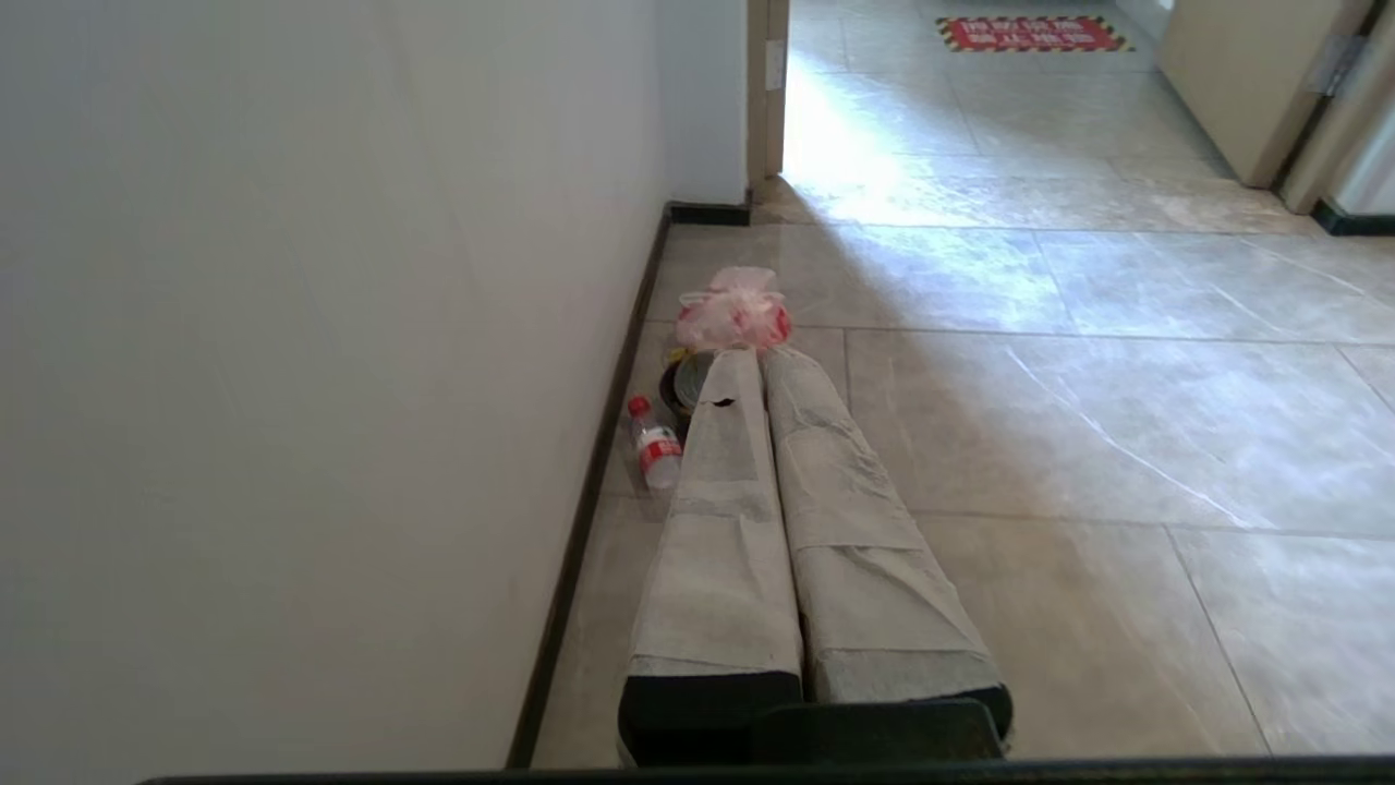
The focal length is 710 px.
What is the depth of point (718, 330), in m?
1.13
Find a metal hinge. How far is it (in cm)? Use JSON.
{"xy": [1344, 47], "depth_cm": 136.9}
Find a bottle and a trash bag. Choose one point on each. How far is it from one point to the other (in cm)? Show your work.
Bottle: pixel (656, 443), depth ≈ 99.1 cm
Trash bag: pixel (734, 314), depth ≈ 114.3 cm
Difference in the image plane ≈ 22.9 cm
Depth difference = 114.3 - 99.1 = 15.2 cm
Total distance = √(difference in the image plane² + depth difference²) = √(22.9² + 15.2²) = 27.5 cm
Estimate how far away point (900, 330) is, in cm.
125.6
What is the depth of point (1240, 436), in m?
1.04
